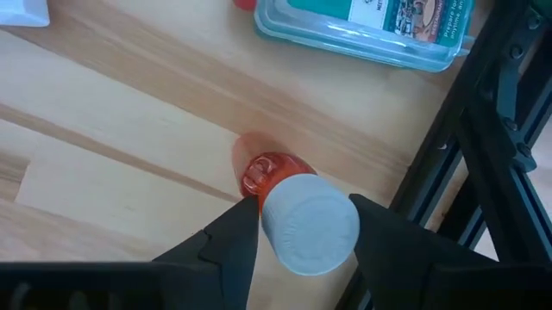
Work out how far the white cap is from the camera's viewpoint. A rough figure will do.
0.09 m
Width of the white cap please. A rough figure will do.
0.03 m
